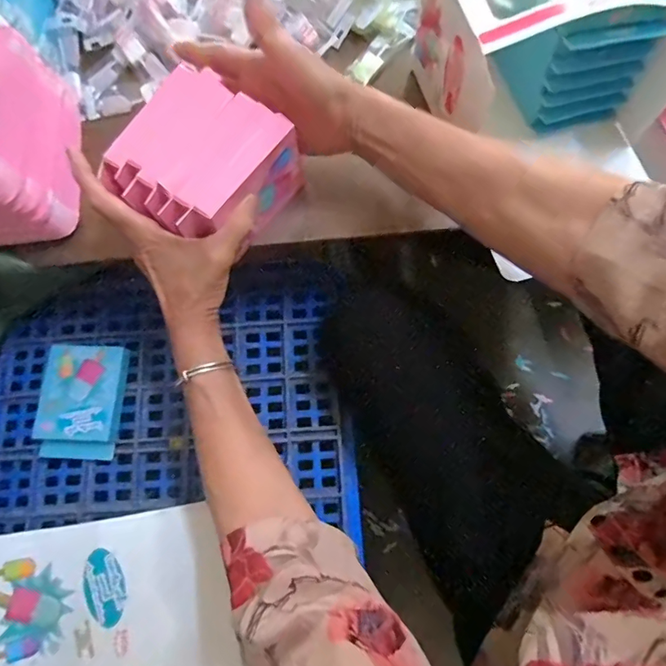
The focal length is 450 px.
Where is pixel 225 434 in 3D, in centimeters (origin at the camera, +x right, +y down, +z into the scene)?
(-8.1, 7.7, 34.0)

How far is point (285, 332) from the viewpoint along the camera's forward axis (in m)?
0.52

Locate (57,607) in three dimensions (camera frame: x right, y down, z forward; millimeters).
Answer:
(-239, 237, 391)

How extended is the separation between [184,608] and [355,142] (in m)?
0.42

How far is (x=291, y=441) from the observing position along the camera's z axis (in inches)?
18.95

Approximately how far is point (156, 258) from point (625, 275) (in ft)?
1.08

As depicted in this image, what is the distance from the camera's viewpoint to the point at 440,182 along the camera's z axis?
0.34 meters

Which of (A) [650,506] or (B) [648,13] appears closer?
(B) [648,13]

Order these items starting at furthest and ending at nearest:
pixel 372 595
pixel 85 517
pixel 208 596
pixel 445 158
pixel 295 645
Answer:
pixel 85 517, pixel 208 596, pixel 445 158, pixel 372 595, pixel 295 645

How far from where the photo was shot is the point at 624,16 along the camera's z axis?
321mm

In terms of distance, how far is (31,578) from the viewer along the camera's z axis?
39.8 cm

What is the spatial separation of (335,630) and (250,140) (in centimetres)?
34.1

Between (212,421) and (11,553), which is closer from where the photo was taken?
(212,421)

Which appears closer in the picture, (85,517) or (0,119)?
(0,119)

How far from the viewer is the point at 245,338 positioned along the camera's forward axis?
1.711 ft

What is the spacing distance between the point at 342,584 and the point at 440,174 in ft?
0.97

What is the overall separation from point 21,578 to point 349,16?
615 millimetres

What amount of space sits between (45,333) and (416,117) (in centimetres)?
47.9

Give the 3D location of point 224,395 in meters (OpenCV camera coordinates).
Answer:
(-0.085, 0.049, 0.354)

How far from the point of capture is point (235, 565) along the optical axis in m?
0.30

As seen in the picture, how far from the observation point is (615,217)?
0.896 ft

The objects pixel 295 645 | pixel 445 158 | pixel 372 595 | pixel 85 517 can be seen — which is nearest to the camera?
pixel 295 645

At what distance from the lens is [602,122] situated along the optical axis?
0.44 metres
